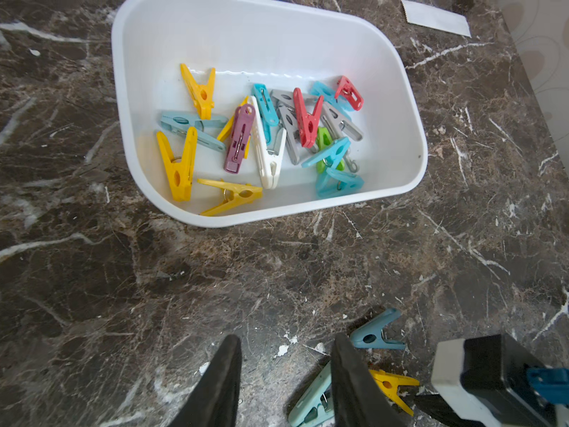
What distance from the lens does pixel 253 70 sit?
0.242 meters

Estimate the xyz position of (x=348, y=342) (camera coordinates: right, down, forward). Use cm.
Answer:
(2.4, 4.5, 8.9)

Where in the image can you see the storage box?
(242, 40)

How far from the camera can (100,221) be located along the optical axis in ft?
0.587

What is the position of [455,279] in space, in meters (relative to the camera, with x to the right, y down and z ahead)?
(0.210, 0.076, 0.293)

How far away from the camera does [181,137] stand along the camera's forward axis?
0.685 feet

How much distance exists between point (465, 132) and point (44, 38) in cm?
49.5

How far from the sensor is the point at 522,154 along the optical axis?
0.403m

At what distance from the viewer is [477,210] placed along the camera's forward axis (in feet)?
1.095

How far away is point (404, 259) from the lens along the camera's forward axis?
0.272 meters

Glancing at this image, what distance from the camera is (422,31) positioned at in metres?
0.375

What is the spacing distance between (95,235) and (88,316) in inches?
2.06

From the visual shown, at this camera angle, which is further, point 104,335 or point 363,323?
point 363,323

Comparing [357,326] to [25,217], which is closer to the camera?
[25,217]

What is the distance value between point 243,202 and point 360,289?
0.145 meters

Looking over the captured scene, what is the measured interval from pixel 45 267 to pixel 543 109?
832mm

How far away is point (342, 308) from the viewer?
0.763 feet

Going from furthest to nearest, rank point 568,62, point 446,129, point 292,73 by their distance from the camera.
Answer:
point 568,62 > point 446,129 > point 292,73
